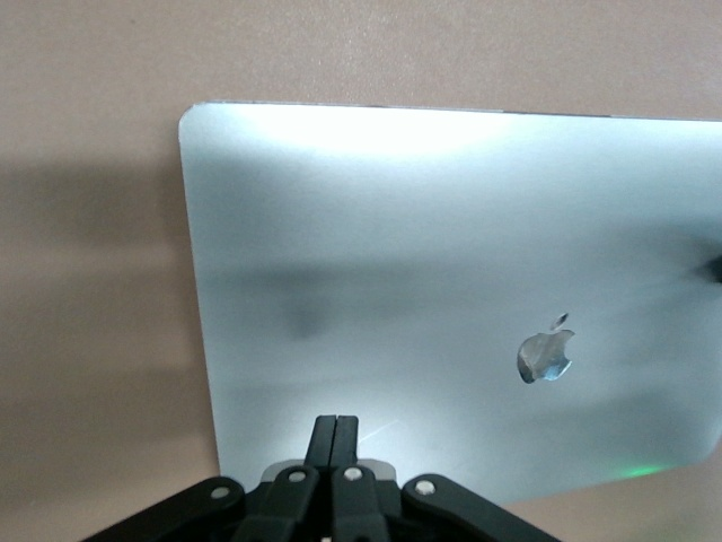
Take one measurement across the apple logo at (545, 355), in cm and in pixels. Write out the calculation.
Real span ~ 3.2 cm
Endpoints: (519, 373), (570, 339)
Span in the image = sqrt((570 - 519)**2 + (373 - 339)**2) = 61 px
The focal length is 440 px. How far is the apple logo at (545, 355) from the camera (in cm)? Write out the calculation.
Distance = focal length * real span / span in the image = 440 * 3.2 / 61 = 23.1 cm
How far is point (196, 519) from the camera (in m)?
0.099
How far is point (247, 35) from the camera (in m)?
0.153
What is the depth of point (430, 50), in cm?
17.0
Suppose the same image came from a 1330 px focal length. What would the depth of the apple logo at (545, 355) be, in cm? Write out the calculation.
Distance = focal length * real span / span in the image = 1330 * 3.2 / 61 = 69.8 cm
